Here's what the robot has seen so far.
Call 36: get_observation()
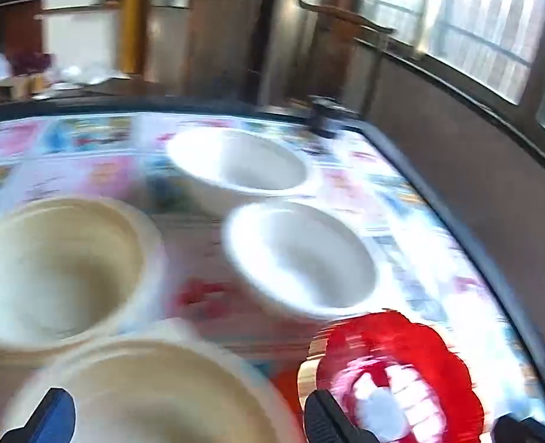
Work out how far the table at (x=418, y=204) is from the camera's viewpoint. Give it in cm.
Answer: 50.7
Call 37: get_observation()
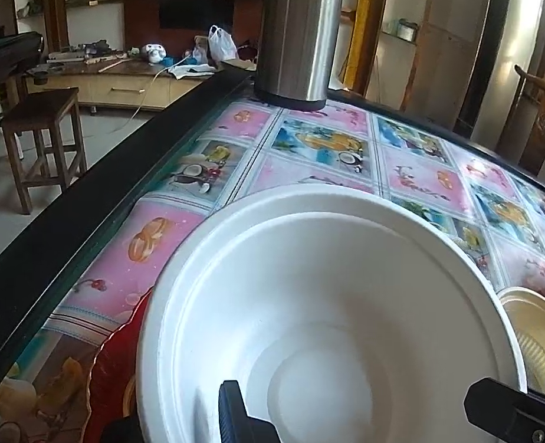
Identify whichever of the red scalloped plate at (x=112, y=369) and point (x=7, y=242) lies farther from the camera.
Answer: point (x=7, y=242)
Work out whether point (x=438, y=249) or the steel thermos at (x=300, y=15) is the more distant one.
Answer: steel thermos at (x=300, y=15)
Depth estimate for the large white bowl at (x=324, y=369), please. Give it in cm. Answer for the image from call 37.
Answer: 15.1
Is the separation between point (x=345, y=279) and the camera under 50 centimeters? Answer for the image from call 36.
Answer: yes
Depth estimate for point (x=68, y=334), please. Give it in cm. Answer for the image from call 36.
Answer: 21.2
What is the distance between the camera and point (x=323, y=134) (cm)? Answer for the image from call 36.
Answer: 61.8
